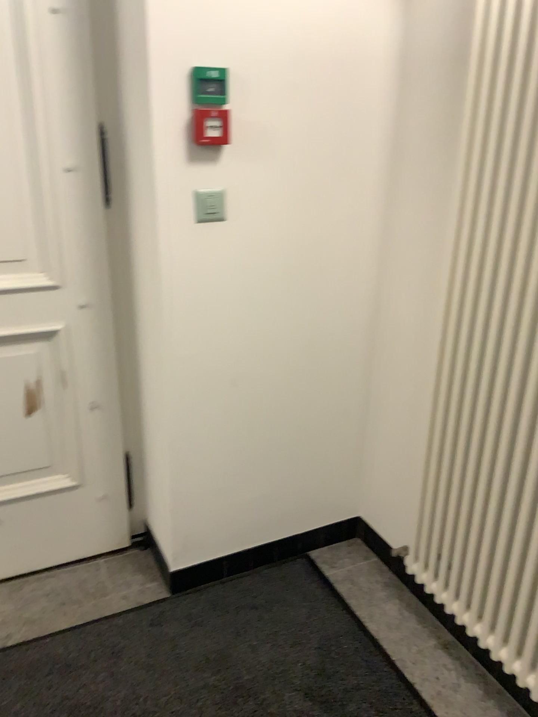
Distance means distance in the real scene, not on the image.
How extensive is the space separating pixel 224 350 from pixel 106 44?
94 centimetres

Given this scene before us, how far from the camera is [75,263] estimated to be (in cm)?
183

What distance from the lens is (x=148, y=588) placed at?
2053 millimetres

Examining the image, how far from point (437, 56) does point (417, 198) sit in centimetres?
38

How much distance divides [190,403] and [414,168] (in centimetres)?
98

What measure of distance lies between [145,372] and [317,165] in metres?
0.85

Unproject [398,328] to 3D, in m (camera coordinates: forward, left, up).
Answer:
(1.95, -0.42, 0.07)

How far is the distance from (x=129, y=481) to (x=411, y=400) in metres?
1.07

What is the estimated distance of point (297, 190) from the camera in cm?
178

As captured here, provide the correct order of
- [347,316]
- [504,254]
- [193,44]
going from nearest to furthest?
[504,254] → [193,44] → [347,316]

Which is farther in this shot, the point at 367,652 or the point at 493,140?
the point at 367,652

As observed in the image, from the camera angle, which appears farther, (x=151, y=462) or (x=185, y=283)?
(x=151, y=462)

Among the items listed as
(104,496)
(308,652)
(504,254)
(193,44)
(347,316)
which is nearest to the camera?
(504,254)

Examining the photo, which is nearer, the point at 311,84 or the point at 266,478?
the point at 311,84

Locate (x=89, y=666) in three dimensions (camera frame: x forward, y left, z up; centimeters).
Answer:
(174, 52, -92)

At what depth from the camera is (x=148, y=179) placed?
167 cm

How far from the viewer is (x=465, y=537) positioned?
1.64 m

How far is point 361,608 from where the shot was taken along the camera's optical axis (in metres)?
1.97

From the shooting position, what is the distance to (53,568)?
7.00 feet

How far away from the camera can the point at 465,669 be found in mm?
1742

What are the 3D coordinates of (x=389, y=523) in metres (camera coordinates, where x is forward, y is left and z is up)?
(2.12, -0.43, -0.61)

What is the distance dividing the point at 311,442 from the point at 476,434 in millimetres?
694

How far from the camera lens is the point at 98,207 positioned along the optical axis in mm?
1816
